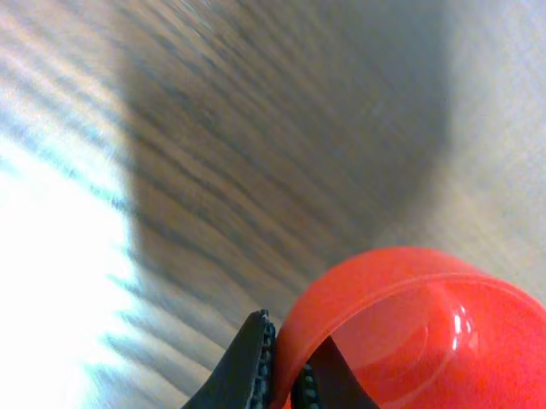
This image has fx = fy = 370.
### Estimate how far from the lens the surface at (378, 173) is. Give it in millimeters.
about 137 millimeters

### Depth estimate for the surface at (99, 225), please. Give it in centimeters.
about 11.4 centimeters

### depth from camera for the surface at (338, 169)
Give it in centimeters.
about 13.2 centimeters

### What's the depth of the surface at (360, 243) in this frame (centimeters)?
about 14.1 centimeters

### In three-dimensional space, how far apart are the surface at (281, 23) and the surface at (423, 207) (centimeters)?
about 8.7 centimeters

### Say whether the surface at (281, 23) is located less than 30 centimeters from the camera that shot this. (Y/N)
Y

